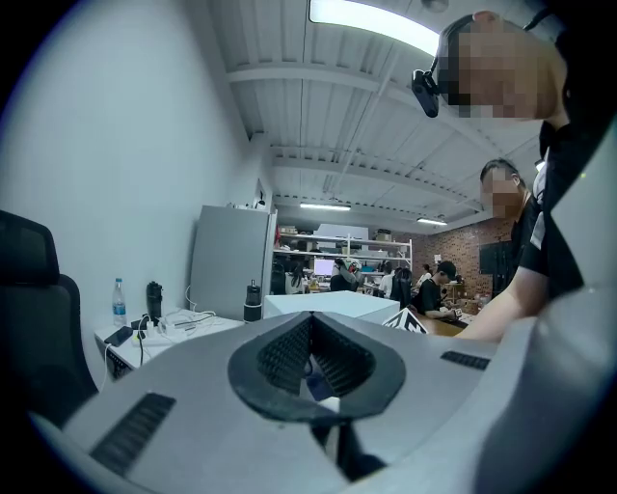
Between the spot at <433, 237> and the spot at <206, 123>, the one that lies farther from the camera is the spot at <433, 237>.
Of the spot at <191, 323> and the spot at <415, 297>, the one sitting further away is the spot at <415, 297>.
The distance between the camera and the spot at <406, 204> comes out to 11.5 feet.
